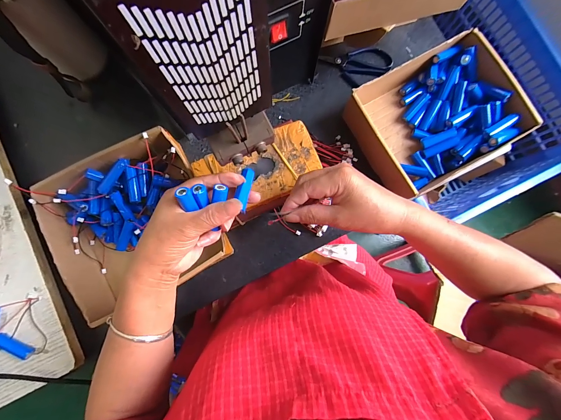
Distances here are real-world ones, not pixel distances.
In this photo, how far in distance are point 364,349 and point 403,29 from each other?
0.529m

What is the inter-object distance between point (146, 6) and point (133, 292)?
9.13 inches

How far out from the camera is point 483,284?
0.936ft

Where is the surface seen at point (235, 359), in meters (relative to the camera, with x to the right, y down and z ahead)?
(-0.040, 0.131, 0.231)

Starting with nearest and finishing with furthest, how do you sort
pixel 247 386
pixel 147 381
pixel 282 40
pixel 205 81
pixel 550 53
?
1. pixel 205 81
2. pixel 247 386
3. pixel 147 381
4. pixel 282 40
5. pixel 550 53

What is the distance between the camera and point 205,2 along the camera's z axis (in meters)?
0.105

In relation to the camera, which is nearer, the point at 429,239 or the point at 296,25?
the point at 429,239

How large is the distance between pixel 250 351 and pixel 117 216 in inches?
11.31

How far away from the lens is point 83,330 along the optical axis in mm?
374

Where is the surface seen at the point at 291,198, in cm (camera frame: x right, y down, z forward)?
(1.1, -1.2, 27.1)

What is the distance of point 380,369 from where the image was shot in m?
0.194

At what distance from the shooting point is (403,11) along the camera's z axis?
36.5cm

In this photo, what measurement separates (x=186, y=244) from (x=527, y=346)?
1.035 feet

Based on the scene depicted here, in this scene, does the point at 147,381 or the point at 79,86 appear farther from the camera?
the point at 79,86

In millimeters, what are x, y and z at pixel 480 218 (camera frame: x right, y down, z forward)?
(930, 39, 1225)

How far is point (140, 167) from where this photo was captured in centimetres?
38.0

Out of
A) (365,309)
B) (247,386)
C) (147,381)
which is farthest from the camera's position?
(147,381)

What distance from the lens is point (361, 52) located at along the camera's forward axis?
454 millimetres

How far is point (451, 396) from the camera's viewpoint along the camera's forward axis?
0.173 meters

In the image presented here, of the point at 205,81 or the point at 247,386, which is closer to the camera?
the point at 205,81

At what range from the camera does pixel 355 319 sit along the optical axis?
23.8 centimetres

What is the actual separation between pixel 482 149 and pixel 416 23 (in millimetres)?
264

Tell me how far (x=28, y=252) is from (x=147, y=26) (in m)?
0.419
